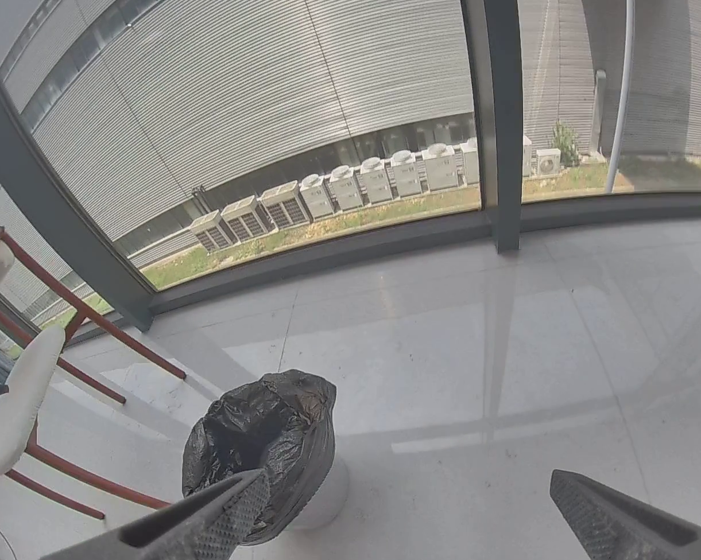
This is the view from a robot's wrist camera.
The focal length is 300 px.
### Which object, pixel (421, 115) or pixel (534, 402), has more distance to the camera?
Pixel (421, 115).

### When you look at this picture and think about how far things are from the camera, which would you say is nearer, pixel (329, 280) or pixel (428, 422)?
Pixel (428, 422).

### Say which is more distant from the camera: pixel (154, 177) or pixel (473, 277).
Pixel (154, 177).

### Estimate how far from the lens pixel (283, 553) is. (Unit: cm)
44.6 cm.

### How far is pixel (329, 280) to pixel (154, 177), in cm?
67.1 cm.

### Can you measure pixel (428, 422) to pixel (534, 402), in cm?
22.3 cm.

